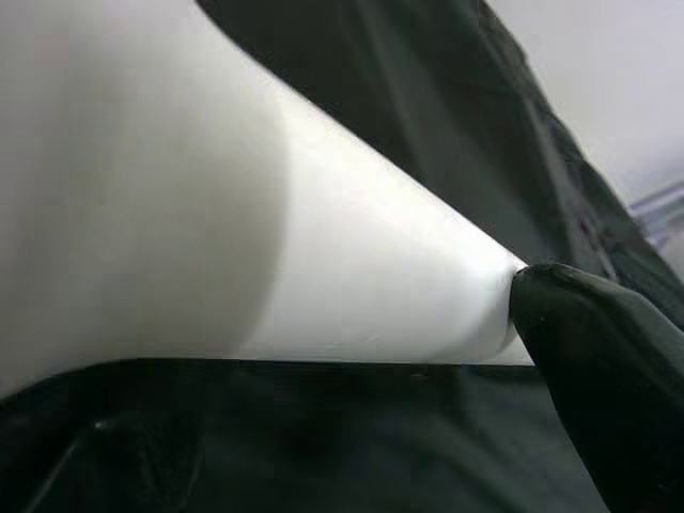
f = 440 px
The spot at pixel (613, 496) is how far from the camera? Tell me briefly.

The z-distance from the camera to the spot at pixel (613, 496) is 6.2 cm.

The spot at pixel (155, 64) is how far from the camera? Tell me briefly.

The z-distance from the camera to the spot at pixel (155, 64) is 4.3 cm.

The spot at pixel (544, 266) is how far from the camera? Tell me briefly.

The z-distance from the camera to the spot at pixel (544, 266) is 8.8 cm.

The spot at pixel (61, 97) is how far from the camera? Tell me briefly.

The z-distance from the camera to the spot at pixel (61, 97) is 3.8 cm.

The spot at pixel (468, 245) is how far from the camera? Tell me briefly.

The z-distance from the camera to the spot at pixel (468, 245) is 8.3 cm.

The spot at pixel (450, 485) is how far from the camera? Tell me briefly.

The z-distance from the camera to the spot at pixel (450, 485) is 10.9 cm.

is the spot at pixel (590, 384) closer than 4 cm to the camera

no

